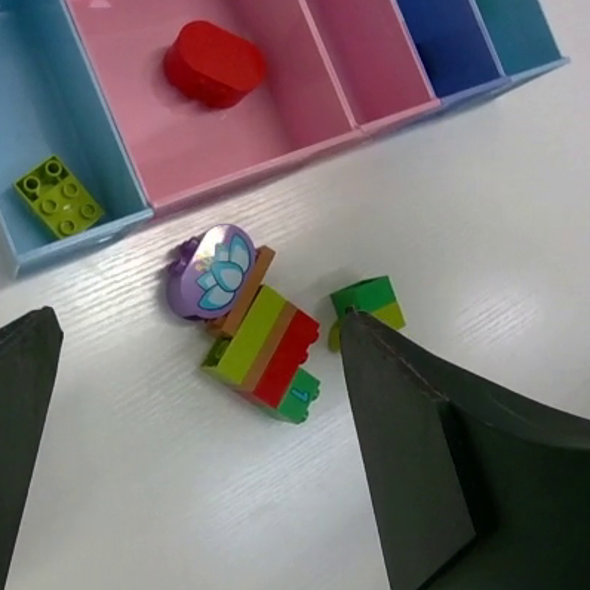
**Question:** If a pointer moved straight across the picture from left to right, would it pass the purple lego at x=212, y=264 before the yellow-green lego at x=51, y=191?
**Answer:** no

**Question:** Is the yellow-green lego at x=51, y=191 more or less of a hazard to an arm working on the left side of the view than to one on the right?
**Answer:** more

